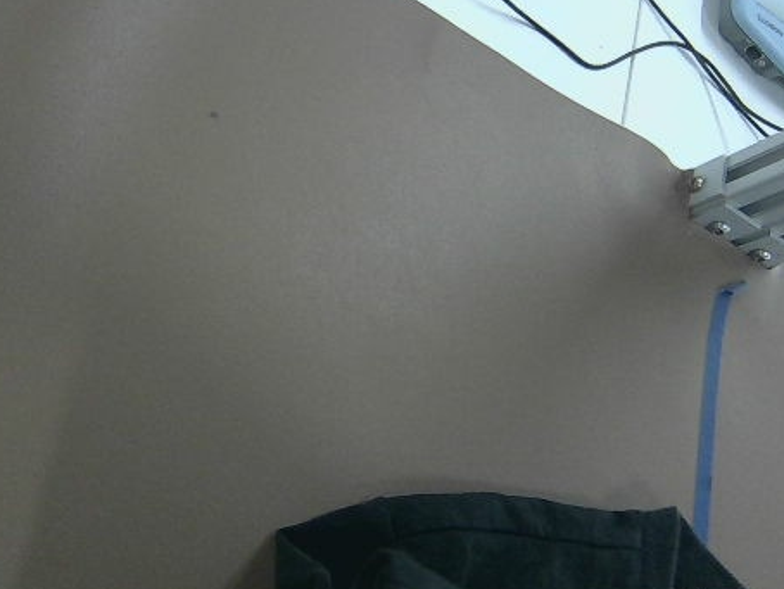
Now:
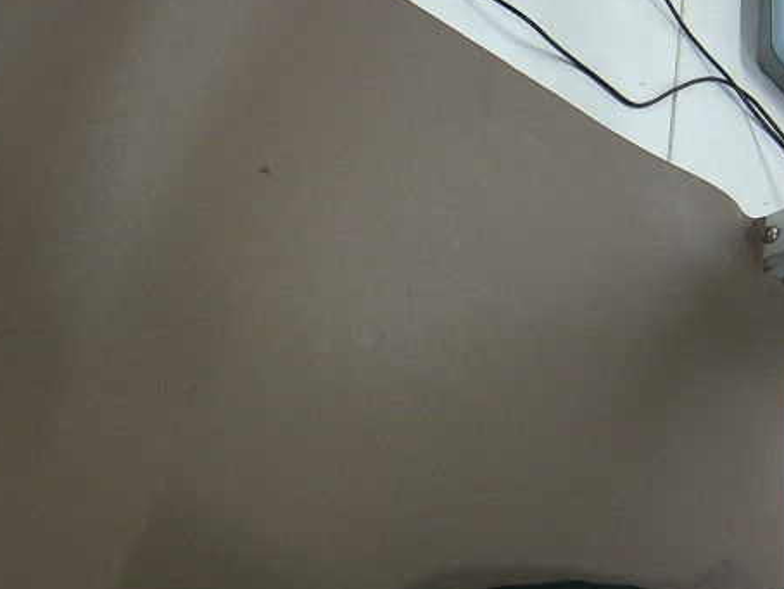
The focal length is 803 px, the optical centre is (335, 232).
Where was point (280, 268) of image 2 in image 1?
[225, 203]
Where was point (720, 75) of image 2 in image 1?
[679, 39]
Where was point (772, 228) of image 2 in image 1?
[698, 179]
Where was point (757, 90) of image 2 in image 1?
[715, 54]
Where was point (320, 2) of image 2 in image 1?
out of view
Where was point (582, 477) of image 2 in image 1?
[501, 396]
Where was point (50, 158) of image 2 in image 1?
[15, 99]
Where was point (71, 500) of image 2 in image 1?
[30, 395]
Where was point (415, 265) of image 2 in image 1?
[352, 203]
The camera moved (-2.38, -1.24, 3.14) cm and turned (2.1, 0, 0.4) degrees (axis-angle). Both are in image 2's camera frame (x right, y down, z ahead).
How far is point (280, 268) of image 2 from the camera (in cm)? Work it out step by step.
In image 1: (225, 203)
Lens distortion: small
Corrected for the turn = (225, 203) rotated by (-2.1, 0, -0.4) degrees = (225, 233)
Disparity in x = 225 - 280 = -55 px
Pixels from centre = 225 - 335 = -110 px
Depth = (focal length * move right - pixels from centre * move ahead) / disparity = (803 * (-2.38) - (-110) * 3.14) / (-55) = (-1911.14 - (-345.4)) / (-55) = -1565.74 / (-55) = 28.5 cm
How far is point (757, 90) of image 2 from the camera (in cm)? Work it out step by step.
In image 1: (715, 54)
Lens distortion: small
Corrected for the turn = (715, 54) rotated by (-2.1, 0, -0.4) degrees = (711, 82)
Disparity in x = 711 - 757 = -46 px
Pixels from centre = 711 - 335 = 376 px
Depth = (focal length * move right - pixels from centre * move ahead) / disparity = (803 * (-2.38) - 376 * 3.14) / (-46) = (-1911.14 - 1180.64) / (-46) = -3091.78 / (-46) = 67.2 cm
